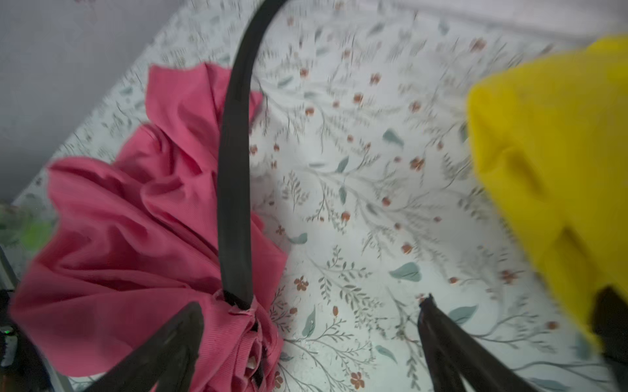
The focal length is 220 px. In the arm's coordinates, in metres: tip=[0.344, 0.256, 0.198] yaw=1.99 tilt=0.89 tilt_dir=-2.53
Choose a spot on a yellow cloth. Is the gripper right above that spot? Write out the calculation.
Yellow cloth: at (548, 110)
Spot straight below the gripper: (347, 303)
Offset right in the picture ~ 0.211 m
Offset up in the picture ~ 0.167 m
Picture right, in the arm's axes = (cos(yaw), sin(yaw)) = (cos(1.99), sin(1.99)) = (-0.407, 0.913)
Picture up, in the arm's axes = (-sin(yaw), cos(yaw)) = (-0.913, -0.407)
Move = offset right * picture right + offset up * picture up = 0.211 * (-0.407, 0.913) + 0.167 * (-0.913, -0.407) = (-0.238, 0.125) m
New position = tip + move = (0.344, 0.256) + (-0.238, 0.125) = (0.106, 0.381) m
Length of the move = sqrt((-0.238)**2 + 0.125**2) = 0.269 m
Lined up (within 0.02 m)? 0.269 >= 0.02, so no
